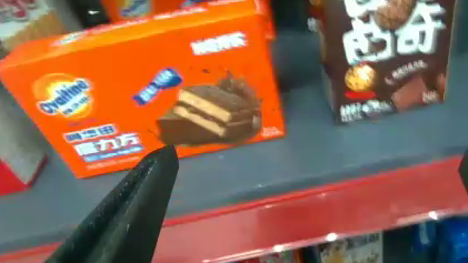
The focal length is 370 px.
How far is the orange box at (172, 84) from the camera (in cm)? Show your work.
True span ~ 16.8 cm
Endpoints: (29, 116), (270, 64)
Span in pixels = sqrt((270 - 29)**2 + (116 - 64)**2) = 247 px
Depth = focal length * true span / span in pixels = 370 * 16.8 / 247 = 25.2 cm
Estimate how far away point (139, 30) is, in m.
0.231
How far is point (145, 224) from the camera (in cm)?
9.9
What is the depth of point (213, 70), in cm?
24.6
